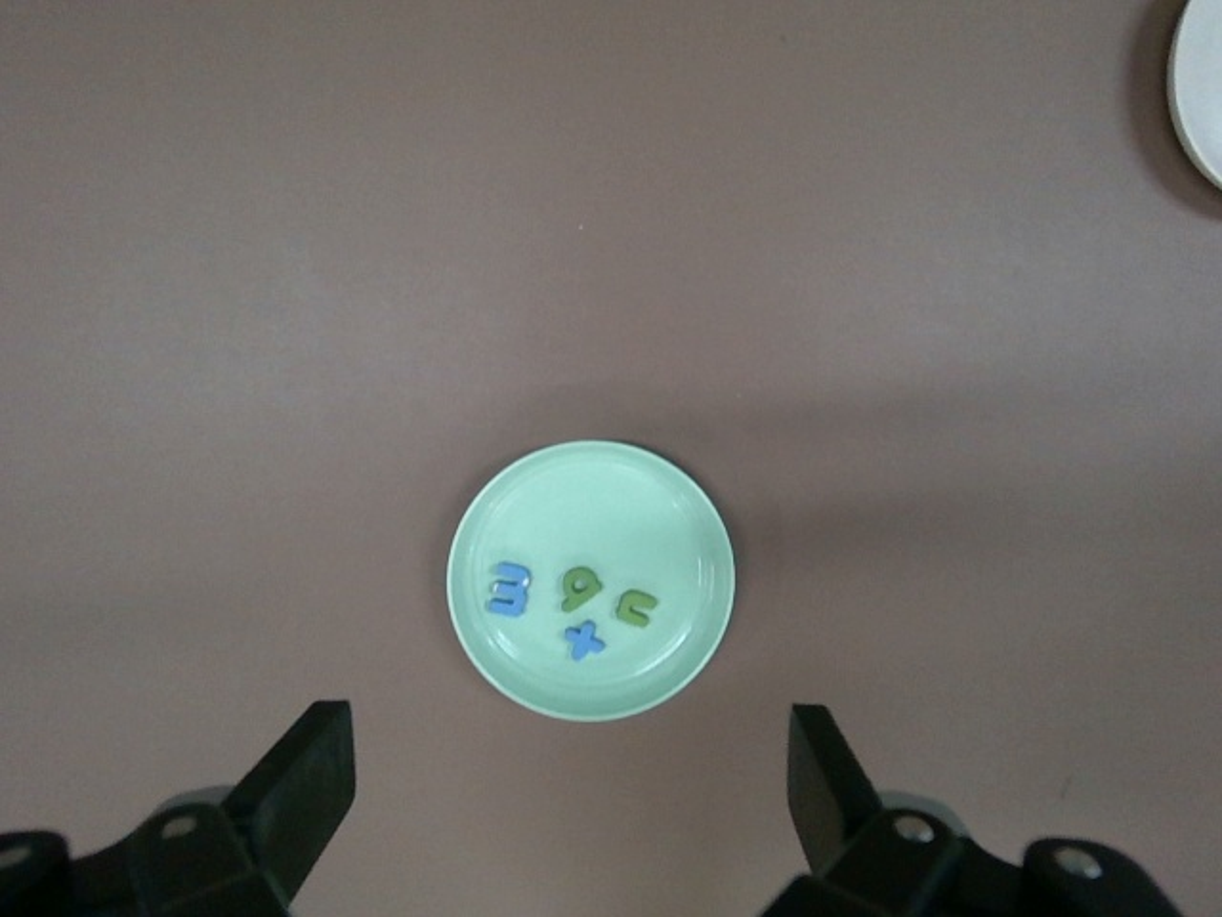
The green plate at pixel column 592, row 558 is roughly 7.9 inches across.
